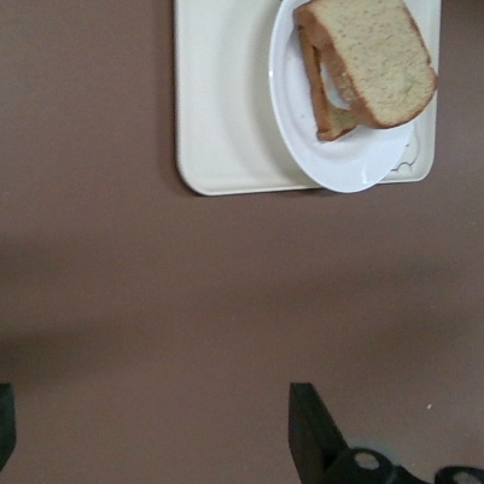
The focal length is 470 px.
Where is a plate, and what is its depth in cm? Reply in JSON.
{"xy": [351, 163], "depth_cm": 50.7}
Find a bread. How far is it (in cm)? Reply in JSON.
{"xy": [360, 30], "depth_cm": 43.4}
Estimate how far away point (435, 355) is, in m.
0.660
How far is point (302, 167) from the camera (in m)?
0.458
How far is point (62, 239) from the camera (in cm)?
35.1
